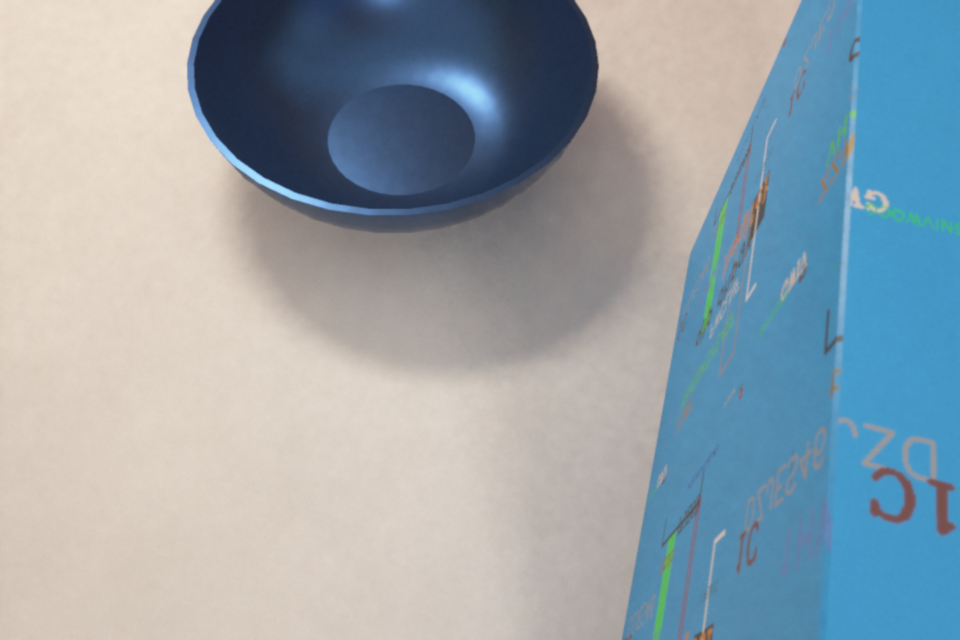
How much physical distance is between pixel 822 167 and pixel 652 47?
0.301 metres

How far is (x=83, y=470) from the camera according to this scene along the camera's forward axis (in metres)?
0.329

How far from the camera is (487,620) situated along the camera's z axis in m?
0.305

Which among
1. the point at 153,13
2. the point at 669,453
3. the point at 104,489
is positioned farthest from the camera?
the point at 153,13

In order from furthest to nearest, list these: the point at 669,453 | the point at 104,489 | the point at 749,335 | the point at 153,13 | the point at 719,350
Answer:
1. the point at 153,13
2. the point at 104,489
3. the point at 669,453
4. the point at 719,350
5. the point at 749,335

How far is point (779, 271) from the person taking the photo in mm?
202

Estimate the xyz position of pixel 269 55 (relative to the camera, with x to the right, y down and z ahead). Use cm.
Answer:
(-10.6, -13.3, 41.2)

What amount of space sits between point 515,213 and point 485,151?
0.125ft

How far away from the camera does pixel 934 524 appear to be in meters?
0.129

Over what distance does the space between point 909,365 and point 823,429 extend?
1.9 cm

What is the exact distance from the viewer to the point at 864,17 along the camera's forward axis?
0.189 metres

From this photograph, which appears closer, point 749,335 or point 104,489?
point 749,335

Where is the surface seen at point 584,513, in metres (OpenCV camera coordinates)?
(0.042, 0.077, 0.326)

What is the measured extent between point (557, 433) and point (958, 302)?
0.207 metres

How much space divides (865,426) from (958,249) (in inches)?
1.79

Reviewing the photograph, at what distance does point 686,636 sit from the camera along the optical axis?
0.203 m

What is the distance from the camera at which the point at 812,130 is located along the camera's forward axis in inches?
8.07

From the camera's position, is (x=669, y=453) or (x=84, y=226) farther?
(x=84, y=226)

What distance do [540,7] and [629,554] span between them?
0.868 ft

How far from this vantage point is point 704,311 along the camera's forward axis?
30.3 cm

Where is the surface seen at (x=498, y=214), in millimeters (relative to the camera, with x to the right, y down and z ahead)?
(9, -52, 400)

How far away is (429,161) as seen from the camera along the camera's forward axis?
410mm

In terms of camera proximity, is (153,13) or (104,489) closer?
(104,489)
